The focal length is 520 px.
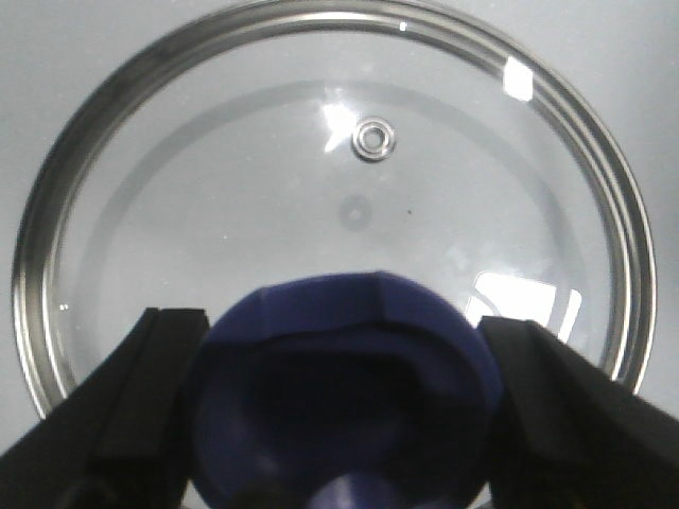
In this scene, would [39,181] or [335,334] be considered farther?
[39,181]

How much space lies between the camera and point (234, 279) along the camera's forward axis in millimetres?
161

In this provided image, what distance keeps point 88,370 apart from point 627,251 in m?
0.161

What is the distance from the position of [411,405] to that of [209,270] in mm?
92

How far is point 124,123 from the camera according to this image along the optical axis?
14.3 cm

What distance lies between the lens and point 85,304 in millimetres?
157

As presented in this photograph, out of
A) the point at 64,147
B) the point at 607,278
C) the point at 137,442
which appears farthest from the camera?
the point at 607,278

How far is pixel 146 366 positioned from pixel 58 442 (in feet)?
0.060

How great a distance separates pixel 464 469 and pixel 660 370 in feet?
0.376

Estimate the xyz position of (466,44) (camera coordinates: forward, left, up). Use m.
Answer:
(0.143, -0.034, 0.051)

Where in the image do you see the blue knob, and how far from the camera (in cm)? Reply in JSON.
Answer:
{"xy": [346, 381], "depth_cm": 8.5}

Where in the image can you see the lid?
[328, 212]

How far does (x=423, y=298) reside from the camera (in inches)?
3.30

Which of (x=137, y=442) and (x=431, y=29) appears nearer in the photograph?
(x=137, y=442)

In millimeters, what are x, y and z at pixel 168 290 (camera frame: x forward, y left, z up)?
(161, 53, -18)

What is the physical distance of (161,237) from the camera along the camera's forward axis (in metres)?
0.158

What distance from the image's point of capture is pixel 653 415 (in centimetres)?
7.6

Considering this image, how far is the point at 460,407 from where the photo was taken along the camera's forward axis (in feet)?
0.281

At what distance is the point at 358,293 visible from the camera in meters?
0.083
